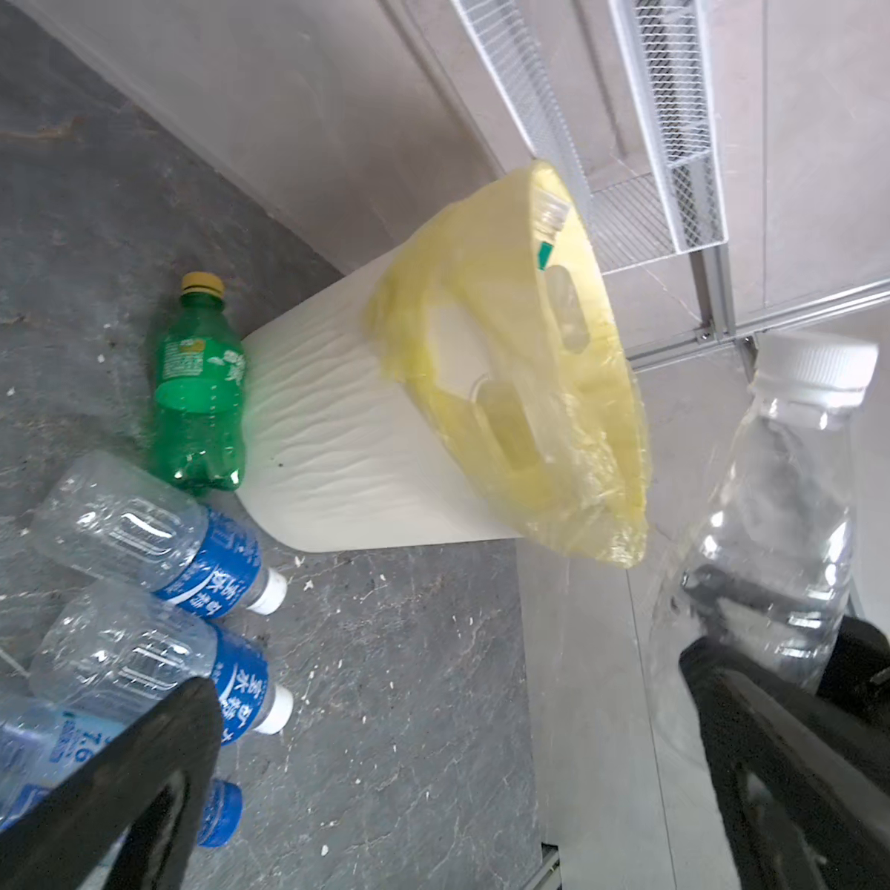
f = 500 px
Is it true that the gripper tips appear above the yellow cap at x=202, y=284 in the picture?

no

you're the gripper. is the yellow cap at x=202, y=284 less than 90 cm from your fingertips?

yes

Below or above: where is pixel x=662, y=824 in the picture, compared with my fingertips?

below

